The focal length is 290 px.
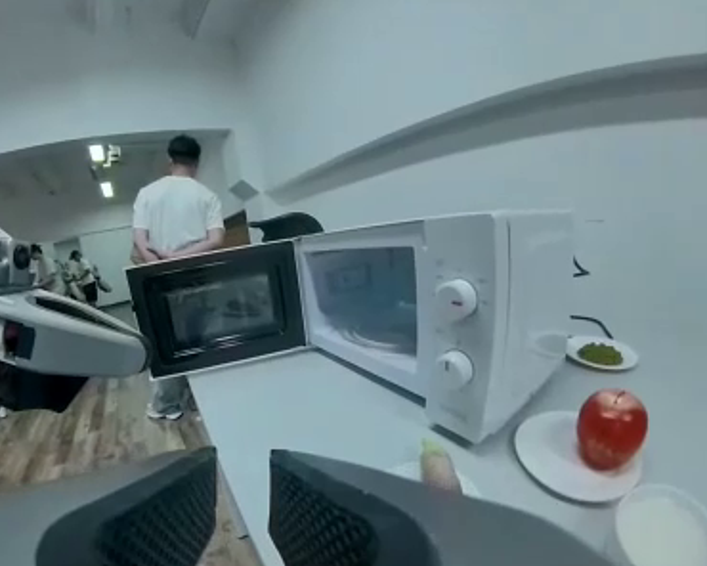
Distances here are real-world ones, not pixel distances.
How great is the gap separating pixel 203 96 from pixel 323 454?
10.091ft

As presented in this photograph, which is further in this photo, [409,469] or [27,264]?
[409,469]

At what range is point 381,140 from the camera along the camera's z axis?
5.409 feet

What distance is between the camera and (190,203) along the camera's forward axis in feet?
4.213

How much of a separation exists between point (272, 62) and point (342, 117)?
102.9 cm

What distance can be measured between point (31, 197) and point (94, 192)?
107.1 cm

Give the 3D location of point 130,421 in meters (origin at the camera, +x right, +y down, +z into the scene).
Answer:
(-1.396, 0.922, 1.372)

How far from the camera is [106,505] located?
0.128ft

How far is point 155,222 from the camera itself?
119.7 cm

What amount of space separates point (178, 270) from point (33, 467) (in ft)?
5.781

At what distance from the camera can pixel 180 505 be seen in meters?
0.063

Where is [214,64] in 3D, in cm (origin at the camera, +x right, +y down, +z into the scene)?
(-116.5, -221.5, 229.9)

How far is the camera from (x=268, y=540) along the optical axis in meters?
0.195

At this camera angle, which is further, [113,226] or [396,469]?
[113,226]

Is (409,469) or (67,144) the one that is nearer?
(409,469)

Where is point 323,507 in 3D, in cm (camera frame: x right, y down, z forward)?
(-0.4, 6.5, 7.2)

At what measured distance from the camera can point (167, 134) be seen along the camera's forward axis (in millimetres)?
2180

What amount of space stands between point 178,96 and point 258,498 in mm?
3063

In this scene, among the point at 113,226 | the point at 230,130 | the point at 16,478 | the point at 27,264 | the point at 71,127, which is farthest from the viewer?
the point at 113,226

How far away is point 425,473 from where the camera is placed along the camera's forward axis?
26.2 cm

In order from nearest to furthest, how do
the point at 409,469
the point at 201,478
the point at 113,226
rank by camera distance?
the point at 201,478 → the point at 409,469 → the point at 113,226

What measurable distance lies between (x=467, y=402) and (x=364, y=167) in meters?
1.793

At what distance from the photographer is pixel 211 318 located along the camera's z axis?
54.2 centimetres
